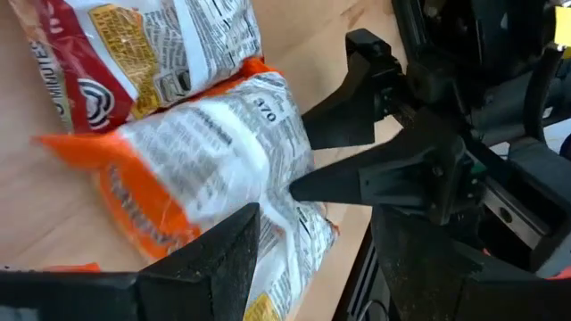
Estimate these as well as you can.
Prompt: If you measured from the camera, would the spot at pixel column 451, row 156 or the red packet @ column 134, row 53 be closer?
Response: the red packet @ column 134, row 53

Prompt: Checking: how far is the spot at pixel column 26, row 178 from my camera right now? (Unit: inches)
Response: 3.7 inches

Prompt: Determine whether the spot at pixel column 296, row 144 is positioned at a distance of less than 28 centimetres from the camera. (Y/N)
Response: Y

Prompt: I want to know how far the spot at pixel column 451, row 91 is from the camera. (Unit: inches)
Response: 5.8 inches

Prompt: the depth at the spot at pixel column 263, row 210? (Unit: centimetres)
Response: 12.3 centimetres

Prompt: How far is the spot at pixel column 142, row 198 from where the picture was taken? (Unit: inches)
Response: 4.1 inches

